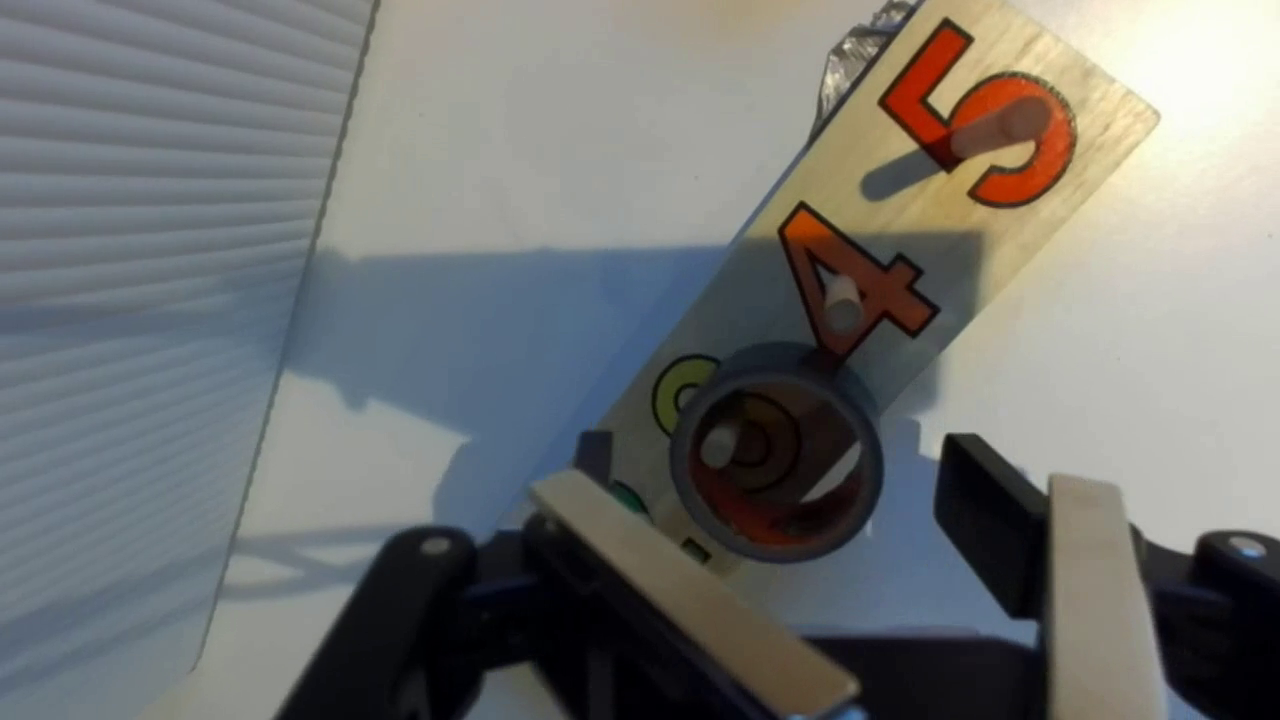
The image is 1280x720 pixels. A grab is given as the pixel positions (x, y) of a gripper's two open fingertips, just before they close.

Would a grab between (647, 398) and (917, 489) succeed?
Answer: Yes

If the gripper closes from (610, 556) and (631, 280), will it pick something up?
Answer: No

